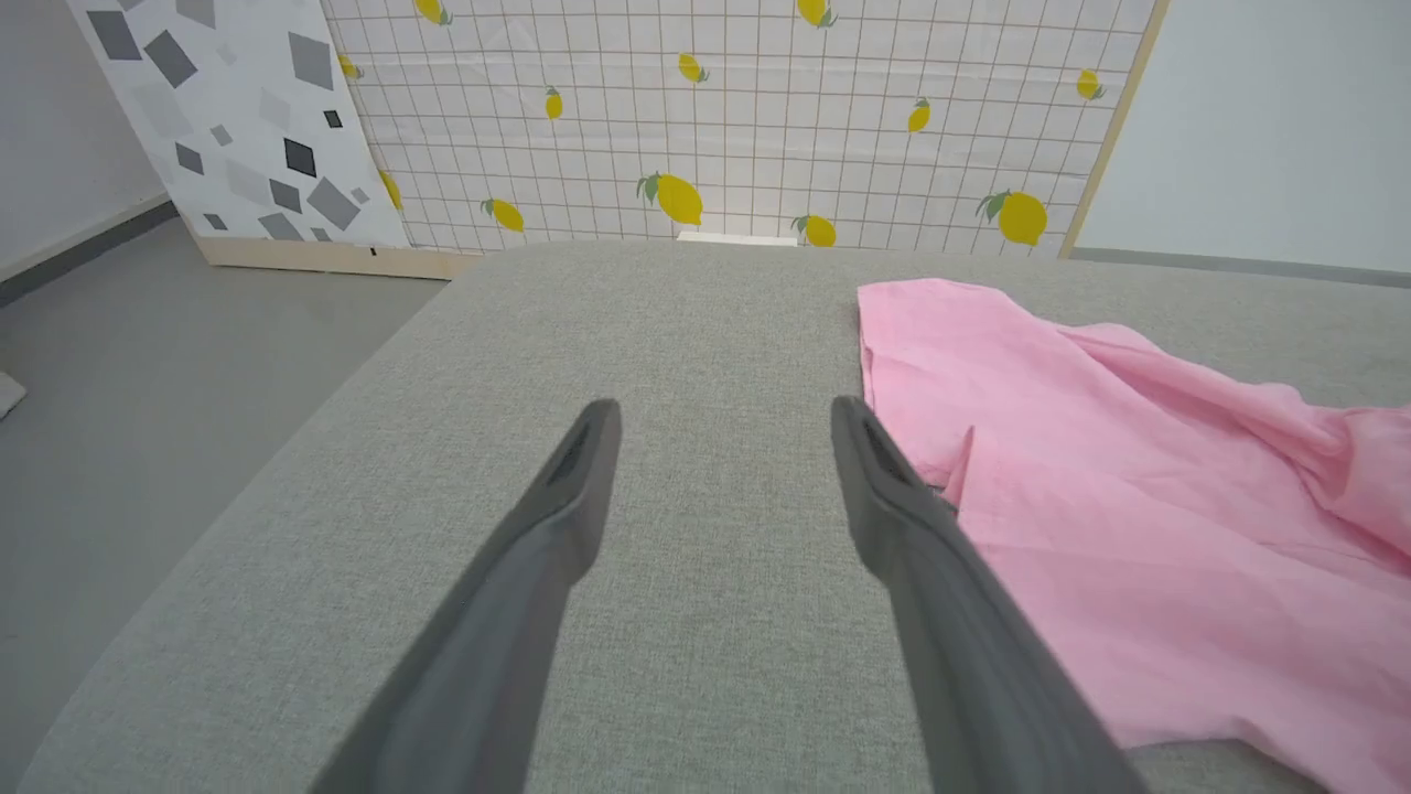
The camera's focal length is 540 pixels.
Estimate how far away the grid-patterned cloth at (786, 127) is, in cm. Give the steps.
True span ≈ 123.3 cm
Opposite edges: (367, 127), (1108, 127)
Span in the image = 1108 − 367 = 741 px
Depth = focal length × true span ÷ span in the image = 540 × 123.3 ÷ 741 = 89.9 cm
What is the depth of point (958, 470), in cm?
23.2
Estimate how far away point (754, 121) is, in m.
0.862
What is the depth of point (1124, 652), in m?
0.189
